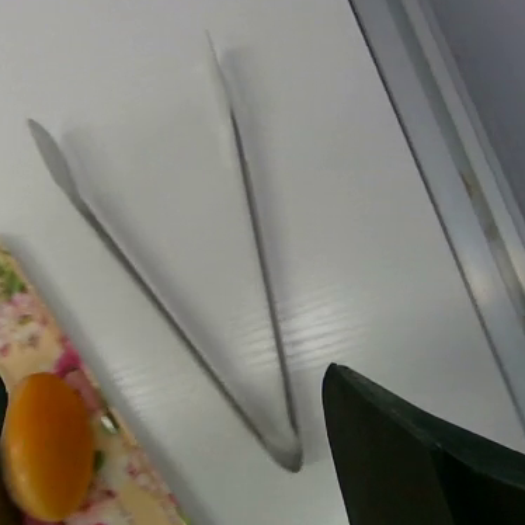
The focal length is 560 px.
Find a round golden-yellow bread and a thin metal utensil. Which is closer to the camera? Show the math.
Round golden-yellow bread: at (47, 434), depth ≈ 30.8 cm
Thin metal utensil: at (59, 170), depth ≈ 38.4 cm
Compare the depths: 30.8 < 38.4
Closer to the camera: round golden-yellow bread
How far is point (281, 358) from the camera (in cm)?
33.8
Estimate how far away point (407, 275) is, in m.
0.331
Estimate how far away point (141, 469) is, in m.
0.341
